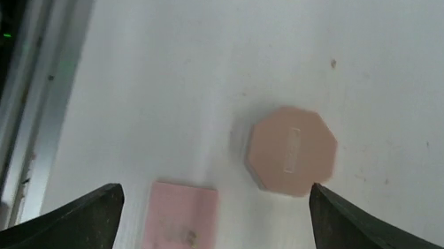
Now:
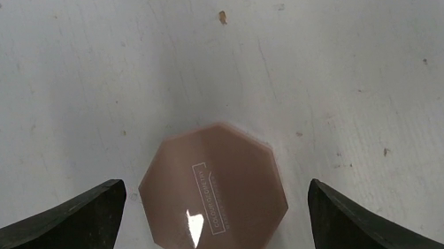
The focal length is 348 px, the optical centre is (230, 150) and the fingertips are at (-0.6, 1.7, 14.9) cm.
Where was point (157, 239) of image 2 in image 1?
[247, 155]
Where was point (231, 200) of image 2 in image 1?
[303, 156]
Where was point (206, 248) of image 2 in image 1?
[274, 176]
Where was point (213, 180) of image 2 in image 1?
[298, 141]
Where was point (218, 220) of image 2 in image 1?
[290, 164]
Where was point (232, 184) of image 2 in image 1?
[308, 147]
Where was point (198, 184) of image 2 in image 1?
[289, 139]
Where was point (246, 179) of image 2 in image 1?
[317, 149]
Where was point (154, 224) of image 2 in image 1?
[251, 145]
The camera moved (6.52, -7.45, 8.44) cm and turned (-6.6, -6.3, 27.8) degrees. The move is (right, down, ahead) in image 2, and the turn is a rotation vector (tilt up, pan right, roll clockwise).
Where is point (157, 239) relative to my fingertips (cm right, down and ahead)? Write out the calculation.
Match in image 1: (247, 155)
Lens distortion: small
With the camera's turn undone = (247, 155) rotated by (6.6, 6.3, -27.8) degrees = (275, 98)
Disparity in y = 98 - 239 = -141 px
Pixels from centre = 98 - 150 = -52 px
Depth = (focal length * move down - pixels from centre * move ahead) / disparity = (348 * (-7.45) - (-52) * 8.44) / (-141) = (-2592.6 - (-438.88)) / (-141) = -2153.72 / (-141) = 15.3 cm
Right of the camera = (x - centre x) * depth / focal length = (157 - 230) * 15.3 / 348 = -3.2 cm
Down from the camera = (y - centre y) * depth / focal length = (239 - 150) * 15.3 / 348 = 3.9 cm
Offset = (right, down, depth) - fingertips = (-3.2, 3.9, 15.3) - (-0.6, 1.7, 14.9) = (-2.6, 2.2, 0.4) cm
Would closing now pinch that exact spot? maybe
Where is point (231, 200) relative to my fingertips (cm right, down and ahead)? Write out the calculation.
Match in image 1: (303, 156)
Lens distortion: small
With the camera's turn undone = (303, 156) rotated by (6.6, 6.3, -27.8) degrees = (328, 71)
Disparity in y = 71 - 200 = -129 px
Pixels from centre = 71 - 150 = -79 px
Depth = (focal length * move down - pixels from centre * move ahead) / disparity = (348 * (-7.45) - (-79) * 8.44) / (-129) = (-2592.6 - (-666.76)) / (-129) = -1925.84 / (-129) = 14.9 cm
Right of the camera = (x - centre x) * depth / focal length = (231 - 230) * 14.9 / 348 = 0.0 cm
Down from the camera = (y - centre y) * depth / focal length = (200 - 150) * 14.9 / 348 = 2.1 cm
Offset = (right, down, depth) - fingertips = (0.0, 2.1, 14.9) - (-0.6, 1.7, 14.9) = (0.6, 0.4, 0.0) cm
Would closing now pinch that exact spot? yes
